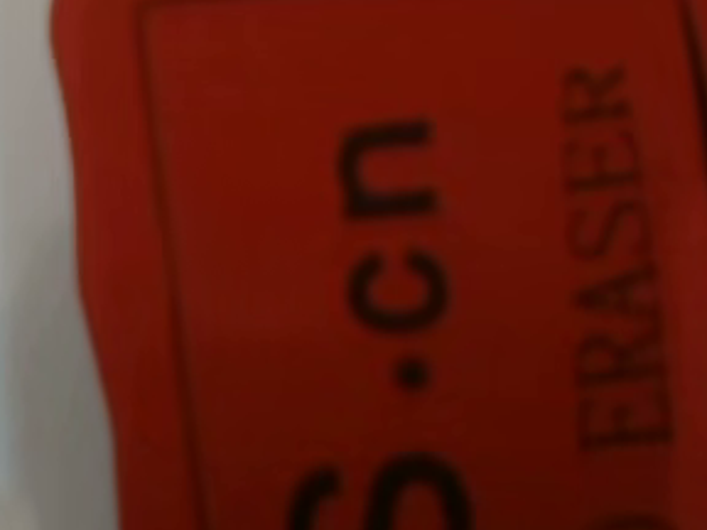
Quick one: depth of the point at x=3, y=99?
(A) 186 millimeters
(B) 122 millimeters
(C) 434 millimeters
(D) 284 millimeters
(B)
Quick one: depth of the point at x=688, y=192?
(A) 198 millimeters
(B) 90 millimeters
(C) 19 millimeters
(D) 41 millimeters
(B)
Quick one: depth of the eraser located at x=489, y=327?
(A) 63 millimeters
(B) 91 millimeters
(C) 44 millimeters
(B)
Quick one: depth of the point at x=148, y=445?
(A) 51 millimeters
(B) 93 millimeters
(B)
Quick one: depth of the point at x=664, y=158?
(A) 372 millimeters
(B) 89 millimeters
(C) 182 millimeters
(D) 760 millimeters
(B)
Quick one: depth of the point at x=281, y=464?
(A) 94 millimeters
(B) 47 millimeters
(A)
